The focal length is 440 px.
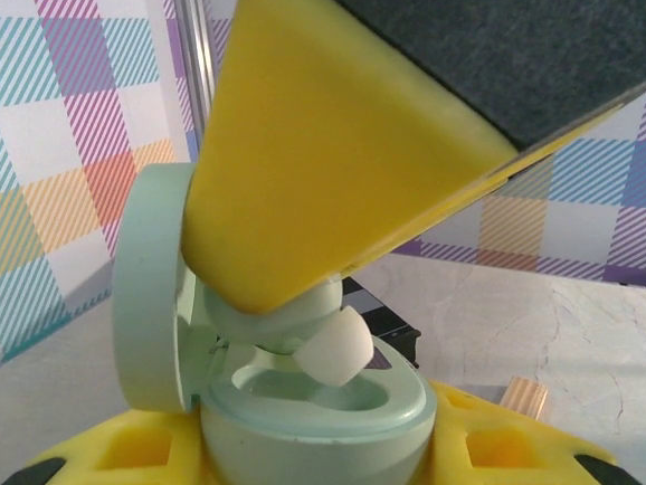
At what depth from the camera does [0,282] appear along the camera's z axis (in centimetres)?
49.0

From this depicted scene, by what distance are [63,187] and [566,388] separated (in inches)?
24.00

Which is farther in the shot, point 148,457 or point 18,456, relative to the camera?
point 18,456

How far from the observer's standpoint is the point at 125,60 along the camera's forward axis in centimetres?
62.1

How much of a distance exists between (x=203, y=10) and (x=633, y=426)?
2.530 ft

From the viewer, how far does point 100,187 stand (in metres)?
0.603

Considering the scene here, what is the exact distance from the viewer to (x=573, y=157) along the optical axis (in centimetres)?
59.2

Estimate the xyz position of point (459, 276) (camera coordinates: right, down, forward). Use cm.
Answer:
(18.3, 4.6, 59.1)

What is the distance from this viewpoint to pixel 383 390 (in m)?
0.068

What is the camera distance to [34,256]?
52.4cm

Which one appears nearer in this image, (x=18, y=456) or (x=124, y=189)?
(x=18, y=456)

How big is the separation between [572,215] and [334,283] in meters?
0.659

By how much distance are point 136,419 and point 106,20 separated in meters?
0.665

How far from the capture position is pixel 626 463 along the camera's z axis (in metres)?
0.330

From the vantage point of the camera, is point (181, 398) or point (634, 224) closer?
point (181, 398)

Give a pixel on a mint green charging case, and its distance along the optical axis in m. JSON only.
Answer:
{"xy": [315, 422], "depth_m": 0.057}

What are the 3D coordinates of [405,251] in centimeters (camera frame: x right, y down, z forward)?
(13.8, 1.6, 74.5)

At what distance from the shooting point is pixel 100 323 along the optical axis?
0.531 meters
